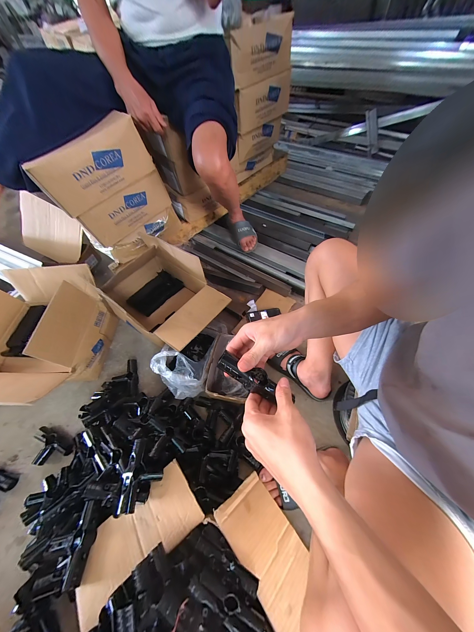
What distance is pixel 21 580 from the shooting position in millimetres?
491

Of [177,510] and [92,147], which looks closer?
[177,510]

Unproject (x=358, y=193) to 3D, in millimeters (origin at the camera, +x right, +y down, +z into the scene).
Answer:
(777, -781, 1306)

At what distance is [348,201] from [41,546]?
1896 millimetres

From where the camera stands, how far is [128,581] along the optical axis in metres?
0.362

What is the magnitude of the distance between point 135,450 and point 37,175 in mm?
750

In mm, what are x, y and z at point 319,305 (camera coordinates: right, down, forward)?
(142, -17, 351)

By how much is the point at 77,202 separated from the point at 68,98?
0.291 metres

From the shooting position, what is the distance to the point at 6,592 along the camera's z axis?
0.488 metres

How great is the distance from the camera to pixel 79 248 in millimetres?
1029

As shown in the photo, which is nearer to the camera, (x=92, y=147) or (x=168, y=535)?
(x=168, y=535)

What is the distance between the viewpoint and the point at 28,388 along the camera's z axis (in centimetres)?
57.5

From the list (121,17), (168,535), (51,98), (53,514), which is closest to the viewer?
(168,535)

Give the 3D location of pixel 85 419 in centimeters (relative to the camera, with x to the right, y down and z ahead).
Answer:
(-46.3, 31.7, 62.5)

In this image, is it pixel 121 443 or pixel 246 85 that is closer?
pixel 121 443

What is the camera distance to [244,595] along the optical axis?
0.364 meters

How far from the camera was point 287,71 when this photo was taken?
849 millimetres

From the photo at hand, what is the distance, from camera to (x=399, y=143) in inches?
63.75

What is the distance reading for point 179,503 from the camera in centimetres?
45.8

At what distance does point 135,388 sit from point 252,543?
53.9 cm

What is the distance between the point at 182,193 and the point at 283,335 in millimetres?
897

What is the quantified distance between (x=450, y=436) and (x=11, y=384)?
0.967 meters

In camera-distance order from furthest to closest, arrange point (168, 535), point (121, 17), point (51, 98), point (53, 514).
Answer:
1. point (121, 17)
2. point (51, 98)
3. point (53, 514)
4. point (168, 535)
